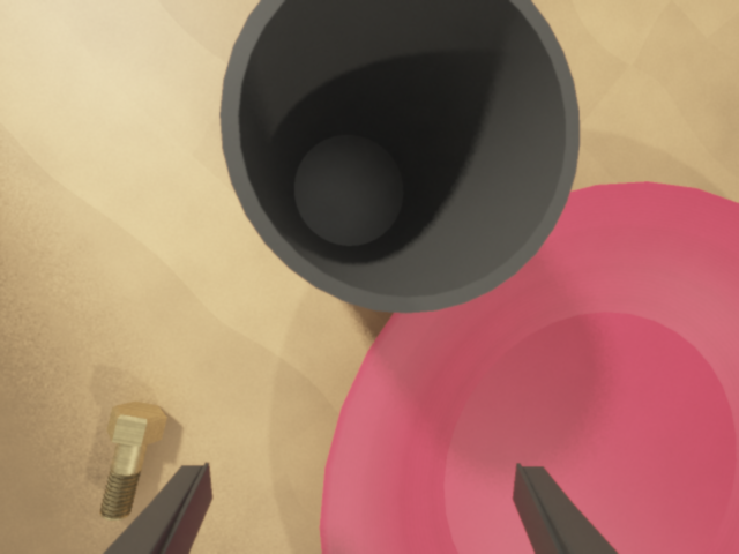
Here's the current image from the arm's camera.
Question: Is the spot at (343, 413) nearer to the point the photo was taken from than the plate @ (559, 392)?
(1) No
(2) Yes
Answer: 2

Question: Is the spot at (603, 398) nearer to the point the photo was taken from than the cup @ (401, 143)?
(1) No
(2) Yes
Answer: 1

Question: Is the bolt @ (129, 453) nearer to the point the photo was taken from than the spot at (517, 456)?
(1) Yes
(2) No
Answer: 1

